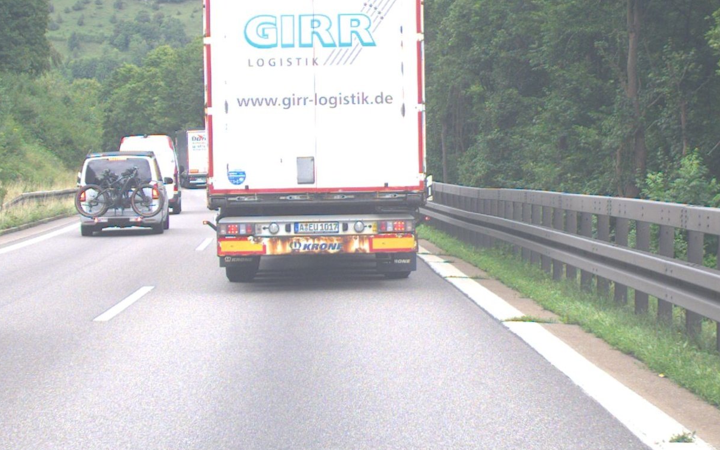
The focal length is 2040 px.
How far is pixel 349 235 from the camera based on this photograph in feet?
76.3

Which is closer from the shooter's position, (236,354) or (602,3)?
(236,354)

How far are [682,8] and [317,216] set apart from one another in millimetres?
22215

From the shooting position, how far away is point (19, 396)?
44.7ft

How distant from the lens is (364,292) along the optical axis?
2397 centimetres

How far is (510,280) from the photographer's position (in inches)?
1056

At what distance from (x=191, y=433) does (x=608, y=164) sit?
36120mm

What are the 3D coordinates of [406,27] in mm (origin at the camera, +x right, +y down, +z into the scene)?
(522, -2209, 22927)

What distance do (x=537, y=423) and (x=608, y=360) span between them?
13.5 feet

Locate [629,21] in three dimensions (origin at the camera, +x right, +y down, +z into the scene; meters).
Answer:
(6.24, -4.68, 47.25)

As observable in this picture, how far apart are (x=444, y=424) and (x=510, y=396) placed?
4.73ft

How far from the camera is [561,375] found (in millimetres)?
14716

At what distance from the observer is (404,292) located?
79.1 feet

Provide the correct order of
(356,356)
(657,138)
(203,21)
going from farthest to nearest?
(657,138), (203,21), (356,356)

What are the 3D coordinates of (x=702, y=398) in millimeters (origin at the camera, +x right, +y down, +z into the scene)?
(2239, 1128, 13398)

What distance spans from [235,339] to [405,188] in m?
5.47

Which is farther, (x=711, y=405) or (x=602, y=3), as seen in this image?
(x=602, y=3)

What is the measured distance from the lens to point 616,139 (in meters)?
44.9

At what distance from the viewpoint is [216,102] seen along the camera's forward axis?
2283cm

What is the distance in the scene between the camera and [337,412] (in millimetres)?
12516

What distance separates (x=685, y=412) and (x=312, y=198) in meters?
10.8

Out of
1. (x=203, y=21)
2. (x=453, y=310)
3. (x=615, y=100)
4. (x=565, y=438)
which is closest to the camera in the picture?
(x=565, y=438)

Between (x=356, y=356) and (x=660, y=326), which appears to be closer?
(x=356, y=356)
